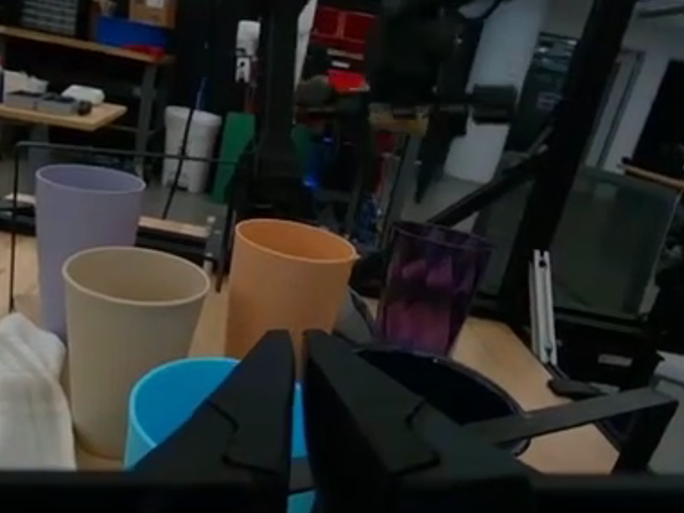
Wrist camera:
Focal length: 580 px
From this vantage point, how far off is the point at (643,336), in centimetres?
The depth is 88.9 centimetres.
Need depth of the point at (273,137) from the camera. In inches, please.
Somewhere near 28.4 inches.
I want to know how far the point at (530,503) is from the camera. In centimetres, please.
Close to 4.1 centimetres.
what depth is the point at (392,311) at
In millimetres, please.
Close to 523 millimetres.
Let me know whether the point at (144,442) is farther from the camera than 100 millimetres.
yes
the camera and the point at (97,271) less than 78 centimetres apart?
yes
